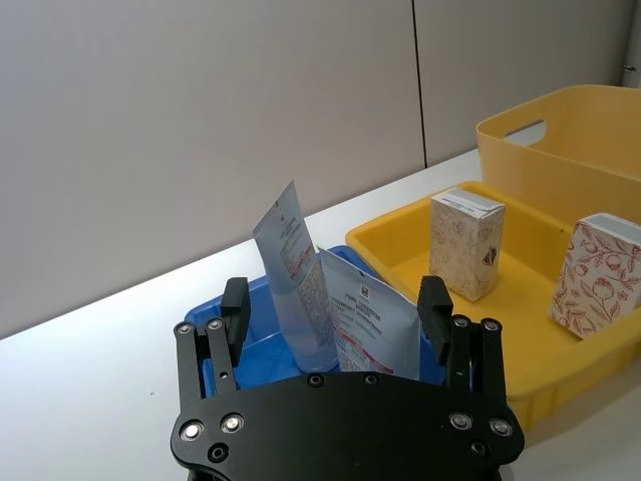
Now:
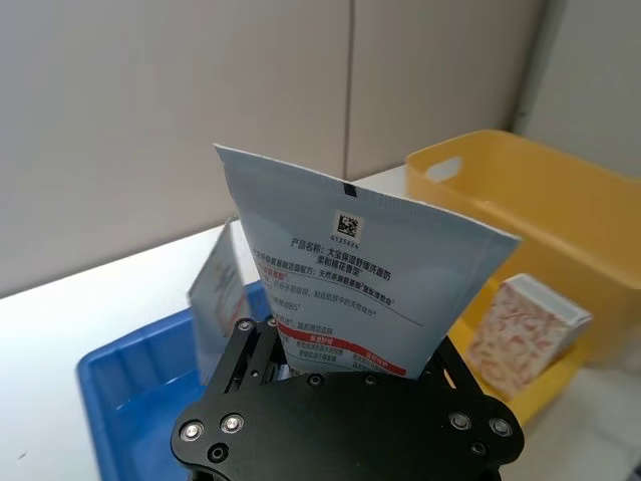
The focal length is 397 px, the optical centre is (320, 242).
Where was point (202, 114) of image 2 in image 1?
[280, 112]
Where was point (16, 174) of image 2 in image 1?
[141, 177]
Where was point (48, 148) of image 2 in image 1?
[162, 153]
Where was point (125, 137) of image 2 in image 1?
[219, 138]
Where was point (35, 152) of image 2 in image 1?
[153, 158]
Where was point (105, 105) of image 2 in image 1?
[201, 113]
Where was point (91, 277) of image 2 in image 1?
[201, 262]
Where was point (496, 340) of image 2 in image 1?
[579, 287]
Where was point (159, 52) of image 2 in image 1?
[240, 62]
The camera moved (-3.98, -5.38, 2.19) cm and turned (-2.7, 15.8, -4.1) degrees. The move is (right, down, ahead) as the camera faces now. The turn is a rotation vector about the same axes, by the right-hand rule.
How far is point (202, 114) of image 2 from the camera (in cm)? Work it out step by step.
In image 1: (280, 112)
Lens distortion: small
Without the rotation = (280, 112) rotated by (2.7, -15.8, 4.1) degrees = (173, 74)
Parallax in y = 74 - 114 = -40 px
Pixels from centre = 74 - 242 = -168 px
Depth = (focal length * move down - pixels from centre * move ahead) / parallax = (397 * (-5.38) - (-168) * 2.19) / (-40) = (-2135.86 - (-367.92)) / (-40) = -1767.94 / (-40) = 44.2 cm
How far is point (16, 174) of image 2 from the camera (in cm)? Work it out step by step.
In image 1: (141, 177)
Lens distortion: small
Without the rotation = (141, 177) rotated by (2.7, -15.8, 4.1) degrees = (-10, 123)
Parallax in y = 123 - 174 = -51 px
Pixels from centre = 123 - 242 = -119 px
Depth = (focal length * move down - pixels from centre * move ahead) / parallax = (397 * (-5.38) - (-119) * 2.19) / (-51) = (-2135.86 - (-260.61)) / (-51) = -1875.25 / (-51) = 36.8 cm
